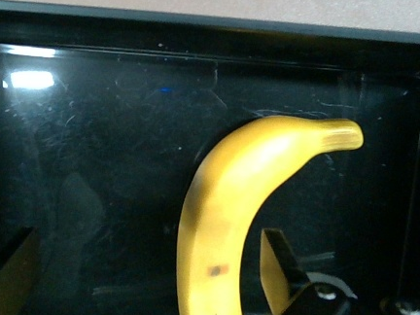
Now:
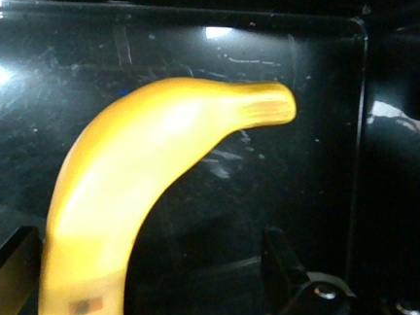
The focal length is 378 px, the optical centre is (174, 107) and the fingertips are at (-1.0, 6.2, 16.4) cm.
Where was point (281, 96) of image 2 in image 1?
[353, 130]
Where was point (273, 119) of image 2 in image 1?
[347, 146]
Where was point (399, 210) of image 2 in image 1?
out of view
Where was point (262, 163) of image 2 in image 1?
[341, 180]
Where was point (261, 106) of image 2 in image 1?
[337, 137]
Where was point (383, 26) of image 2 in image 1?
out of view
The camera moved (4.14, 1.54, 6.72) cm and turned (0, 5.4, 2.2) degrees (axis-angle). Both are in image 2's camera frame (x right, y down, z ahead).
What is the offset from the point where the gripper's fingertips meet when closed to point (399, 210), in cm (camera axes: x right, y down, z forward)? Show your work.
In image 1: out of view, so can't triangulate
Depth ≈ 15.6 cm
Right of the camera = (x − centre x) × depth / focal length = (399 − 174) × 15.6 / 378 = 9.3 cm
Down from the camera = (y − centre y) × depth / focal length = (210 − 107) × 15.6 / 378 = 4.3 cm
From the fingertips = (right, down, depth) − fingertips = (9.3, 4.3, 15.6) − (-1.0, 6.2, 16.4) = (10.3, -1.9, -0.8) cm
If I closed now, would that point be between the fingertips? no
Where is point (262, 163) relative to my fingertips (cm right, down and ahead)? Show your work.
In image 1: (341, 180)
Lens distortion: small
Corrected for the turn = (341, 180) rotated by (0, -5.4, -2.2) degrees = (303, 172)
Disparity in x = 303 − 262 = 41 px
Pixels from centre = 303 − 174 = 129 px
Depth = (focal length × move right − pixels from centre × move ahead) / disparity = (378 × 4.14 − 129 × 6.72) / 41 = (1564.92 − 866.88) / 41 = 698.04 / 41 = 17.0 cm
Right of the camera = (x − centre x) × depth / focal length = (262 − 174) × 17.0 / 378 = 4.0 cm
Down from the camera = (y − centre y) × depth / focal length = (163 − 107) × 17.0 / 378 = 2.5 cm
From the fingertips = (right, down, depth) − fingertips = (4.0, 2.5, 17.0) − (-1.0, 6.2, 16.4) = (5.0, -3.7, 0.6) cm
If I closed now, would that point be between the fingertips? no
